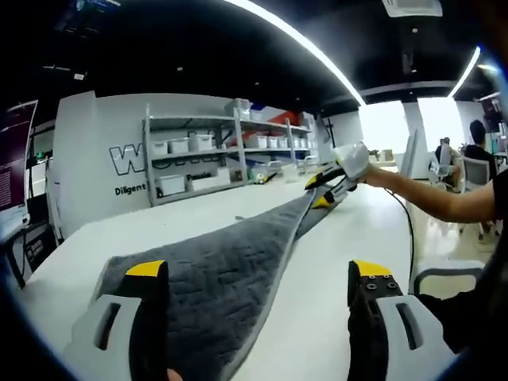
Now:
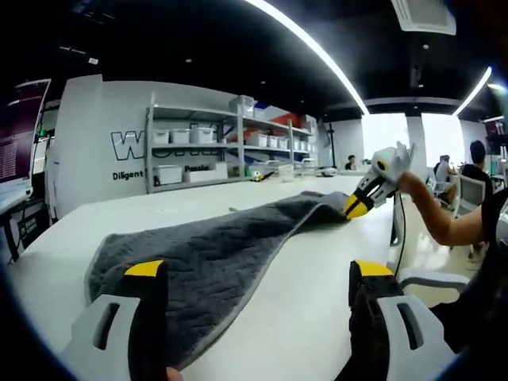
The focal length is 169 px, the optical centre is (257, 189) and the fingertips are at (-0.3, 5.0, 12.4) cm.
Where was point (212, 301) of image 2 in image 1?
[228, 324]
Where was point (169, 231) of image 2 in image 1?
[174, 248]
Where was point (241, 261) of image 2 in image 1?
[251, 275]
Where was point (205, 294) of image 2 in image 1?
[219, 316]
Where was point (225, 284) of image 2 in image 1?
[238, 303]
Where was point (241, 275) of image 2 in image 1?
[253, 290]
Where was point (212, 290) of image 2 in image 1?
[225, 310]
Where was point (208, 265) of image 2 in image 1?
[217, 282]
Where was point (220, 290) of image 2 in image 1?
[234, 309]
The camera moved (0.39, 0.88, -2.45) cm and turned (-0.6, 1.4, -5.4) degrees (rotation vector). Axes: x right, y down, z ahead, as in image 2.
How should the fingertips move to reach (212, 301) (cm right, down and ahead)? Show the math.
Match in image 1: (228, 324)
Lens distortion: too large to triangulate
Depth ≈ 12.5 cm
Right of the camera ≈ -4.1 cm
Down from the camera ≈ 10.2 cm
From the fingertips = (right, down, depth) - fingertips = (-4.1, 10.2, 12.5) - (-0.3, 5.0, 12.4) = (-3.8, 5.2, 0.1) cm
If I closed now, would that point be between the fingertips? no
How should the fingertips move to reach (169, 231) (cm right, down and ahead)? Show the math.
Match in image 1: (174, 248)
Lens distortion: too large to triangulate
Depth ≈ 29.9 cm
Right of the camera ≈ -17.6 cm
Down from the camera ≈ 8.4 cm
From the fingertips = (right, down, depth) - fingertips = (-17.6, 8.4, 29.9) - (-0.3, 5.0, 12.4) = (-17.3, 3.4, 17.5) cm
If I closed now, would that point be between the fingertips? no
